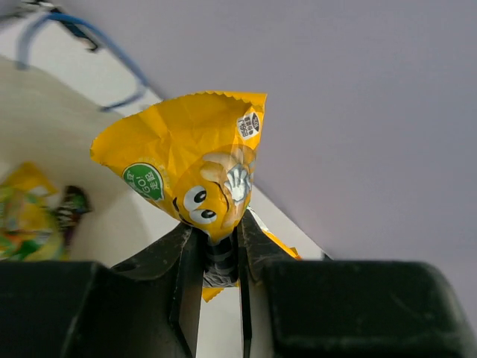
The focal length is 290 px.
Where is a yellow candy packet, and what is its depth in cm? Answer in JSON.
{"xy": [184, 152], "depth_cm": 10.0}
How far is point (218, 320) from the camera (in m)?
0.635
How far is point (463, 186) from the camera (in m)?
0.643
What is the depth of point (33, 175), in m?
0.438
